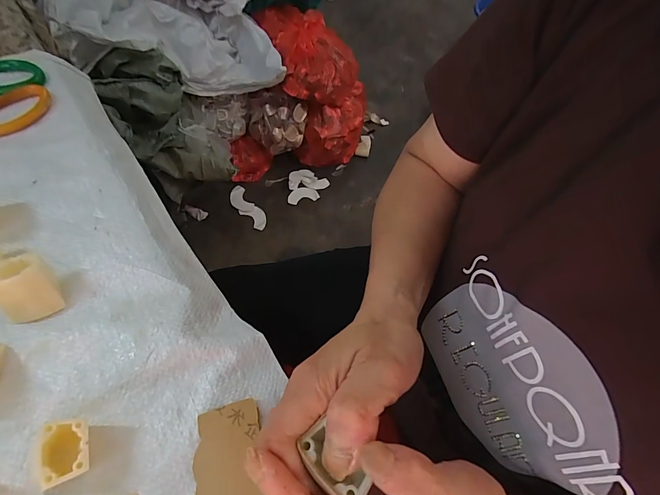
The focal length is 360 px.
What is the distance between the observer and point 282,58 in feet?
3.469

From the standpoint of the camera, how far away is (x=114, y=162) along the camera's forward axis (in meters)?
0.360

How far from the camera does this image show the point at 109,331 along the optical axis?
264 millimetres

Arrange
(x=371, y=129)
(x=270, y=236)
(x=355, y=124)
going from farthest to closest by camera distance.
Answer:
1. (x=371, y=129)
2. (x=355, y=124)
3. (x=270, y=236)

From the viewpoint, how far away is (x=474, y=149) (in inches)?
10.52

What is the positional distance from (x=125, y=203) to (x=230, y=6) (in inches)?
35.75

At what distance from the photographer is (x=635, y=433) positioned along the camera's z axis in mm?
175

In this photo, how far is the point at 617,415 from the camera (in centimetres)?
18.0

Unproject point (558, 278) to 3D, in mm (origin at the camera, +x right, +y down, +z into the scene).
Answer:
(119, 16, 194)

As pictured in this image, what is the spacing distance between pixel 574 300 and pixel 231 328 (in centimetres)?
23.4

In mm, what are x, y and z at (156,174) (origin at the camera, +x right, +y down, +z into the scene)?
(-449, -189, 912)

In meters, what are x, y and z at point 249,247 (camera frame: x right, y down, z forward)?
(-0.252, -0.001, 1.102)

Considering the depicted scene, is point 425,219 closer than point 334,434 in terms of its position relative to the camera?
No

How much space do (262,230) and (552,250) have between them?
1.011 m

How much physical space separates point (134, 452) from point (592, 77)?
343mm

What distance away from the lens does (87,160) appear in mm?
341

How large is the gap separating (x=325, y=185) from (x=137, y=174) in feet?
3.062

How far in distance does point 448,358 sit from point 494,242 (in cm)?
9.5

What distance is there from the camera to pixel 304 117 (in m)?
1.158

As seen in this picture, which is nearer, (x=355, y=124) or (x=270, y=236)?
(x=270, y=236)

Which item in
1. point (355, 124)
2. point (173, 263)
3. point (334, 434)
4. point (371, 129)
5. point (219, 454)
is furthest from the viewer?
point (371, 129)

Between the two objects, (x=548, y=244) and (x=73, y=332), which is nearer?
(x=548, y=244)

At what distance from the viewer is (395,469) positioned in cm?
14.7
